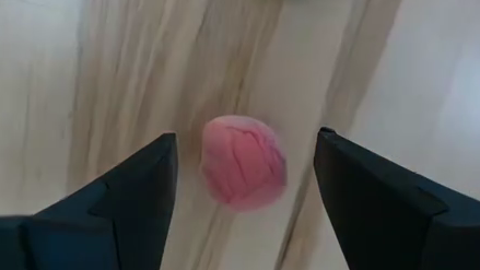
Input: What distance lies between the pink ball and the tips of the gripper?
Output: Approximately 0.6 cm.
